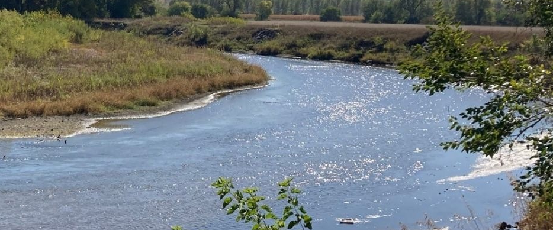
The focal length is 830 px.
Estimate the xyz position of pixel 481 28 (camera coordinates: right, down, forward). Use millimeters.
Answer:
(14656, -6277, 62435)

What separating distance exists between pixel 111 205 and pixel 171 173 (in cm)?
334

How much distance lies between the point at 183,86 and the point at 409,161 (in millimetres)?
15178

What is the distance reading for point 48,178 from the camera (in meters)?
17.7

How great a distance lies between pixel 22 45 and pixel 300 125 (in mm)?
19162

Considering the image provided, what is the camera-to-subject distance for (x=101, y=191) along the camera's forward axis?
16834mm

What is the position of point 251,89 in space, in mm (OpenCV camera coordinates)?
(-1147, -1164, 38049)

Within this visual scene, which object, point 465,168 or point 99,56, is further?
point 99,56

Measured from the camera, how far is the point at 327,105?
3229cm

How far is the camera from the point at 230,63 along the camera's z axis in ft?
143

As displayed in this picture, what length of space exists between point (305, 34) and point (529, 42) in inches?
2116

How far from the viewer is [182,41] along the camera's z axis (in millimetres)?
64632

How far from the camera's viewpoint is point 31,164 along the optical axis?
19255 mm

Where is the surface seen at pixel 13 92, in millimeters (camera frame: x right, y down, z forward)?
(-9211, -800, 28172)

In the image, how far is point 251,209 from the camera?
19.1 ft

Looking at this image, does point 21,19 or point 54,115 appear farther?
point 21,19

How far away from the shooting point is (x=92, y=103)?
92.9ft

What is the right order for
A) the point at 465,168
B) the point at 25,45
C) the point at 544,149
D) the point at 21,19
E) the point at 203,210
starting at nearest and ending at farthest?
the point at 544,149 → the point at 203,210 → the point at 465,168 → the point at 25,45 → the point at 21,19

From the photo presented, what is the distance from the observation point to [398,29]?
63.5m

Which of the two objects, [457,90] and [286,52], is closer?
[457,90]

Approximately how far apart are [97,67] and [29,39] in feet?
26.6

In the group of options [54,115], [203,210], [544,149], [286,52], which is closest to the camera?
[544,149]

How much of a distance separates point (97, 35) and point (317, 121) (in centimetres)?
3060
